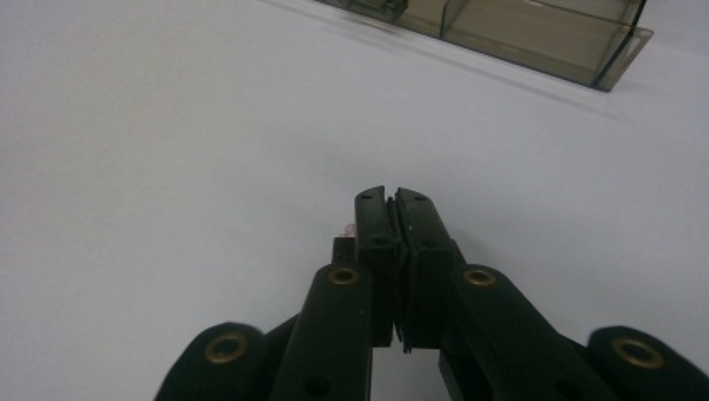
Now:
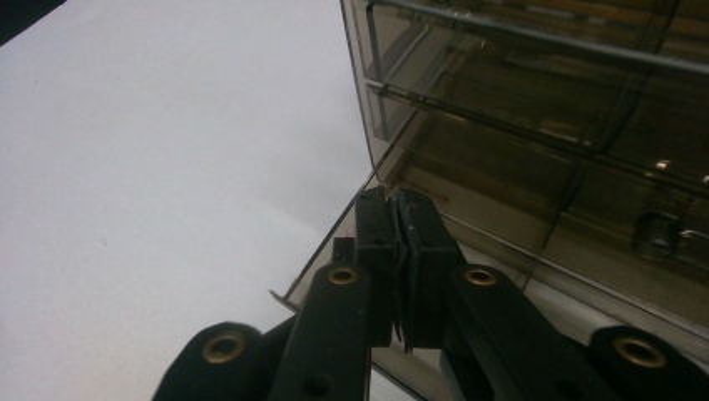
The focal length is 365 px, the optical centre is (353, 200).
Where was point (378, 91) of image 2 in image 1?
out of view
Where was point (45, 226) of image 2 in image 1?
out of view
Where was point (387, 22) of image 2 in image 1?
out of view
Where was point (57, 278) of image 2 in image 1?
out of view
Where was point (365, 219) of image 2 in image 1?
on the gripper
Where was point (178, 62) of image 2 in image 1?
out of view
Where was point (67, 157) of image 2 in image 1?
out of view
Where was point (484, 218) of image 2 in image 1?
out of view
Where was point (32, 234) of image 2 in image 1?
out of view
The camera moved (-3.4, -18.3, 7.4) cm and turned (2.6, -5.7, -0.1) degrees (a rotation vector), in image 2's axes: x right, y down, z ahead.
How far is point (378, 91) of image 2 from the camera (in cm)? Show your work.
Match in image 1: out of view, so can't triangulate
Estimated depth ≈ 13.4 cm
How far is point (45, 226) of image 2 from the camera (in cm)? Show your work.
Match in image 1: out of view, so can't triangulate
Estimated depth ≈ 21.8 cm
